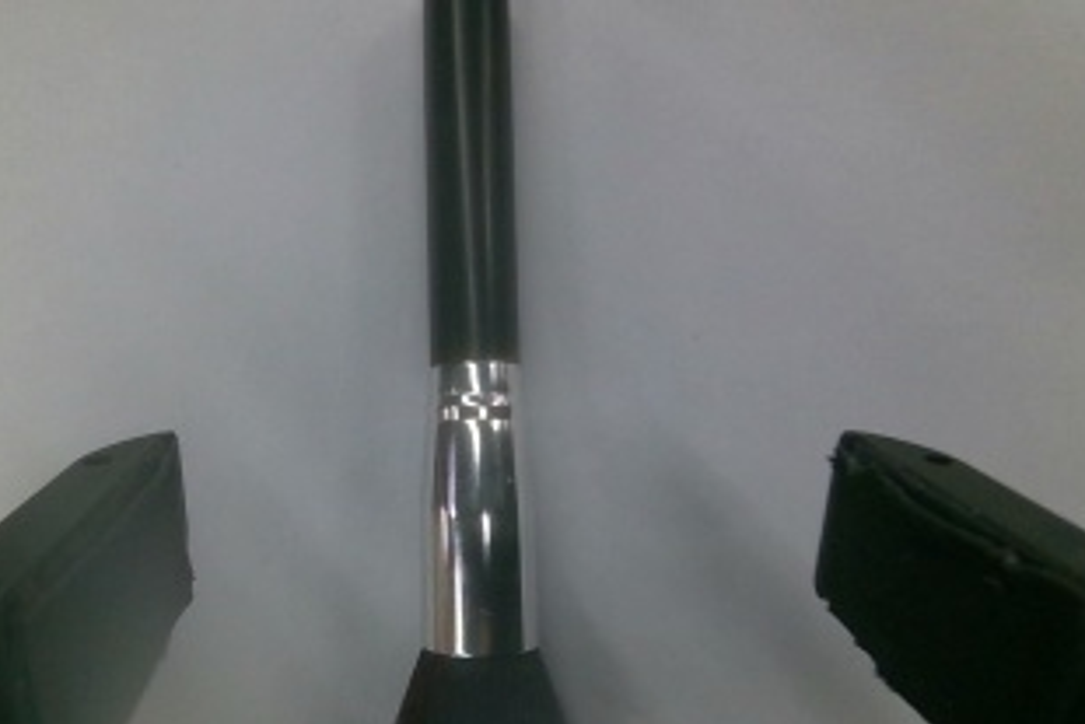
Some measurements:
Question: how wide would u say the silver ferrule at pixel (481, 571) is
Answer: 18 mm.

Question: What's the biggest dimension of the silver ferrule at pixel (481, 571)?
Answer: 50 mm.

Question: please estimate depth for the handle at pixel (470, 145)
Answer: 137 mm.

